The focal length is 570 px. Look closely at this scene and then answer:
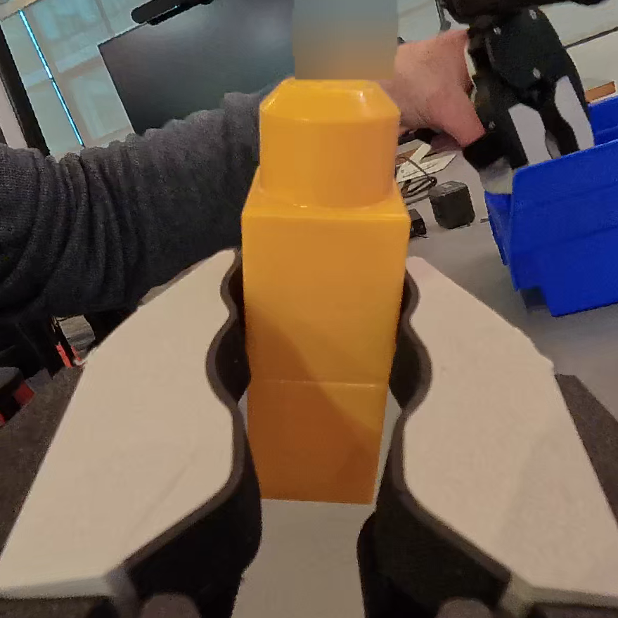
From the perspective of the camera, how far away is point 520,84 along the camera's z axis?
1.271ft

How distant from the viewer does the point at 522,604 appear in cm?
6.1

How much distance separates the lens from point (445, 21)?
14.636 feet

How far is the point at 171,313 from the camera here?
104 mm

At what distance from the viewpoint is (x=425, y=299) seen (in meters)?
0.109

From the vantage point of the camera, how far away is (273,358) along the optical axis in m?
0.119
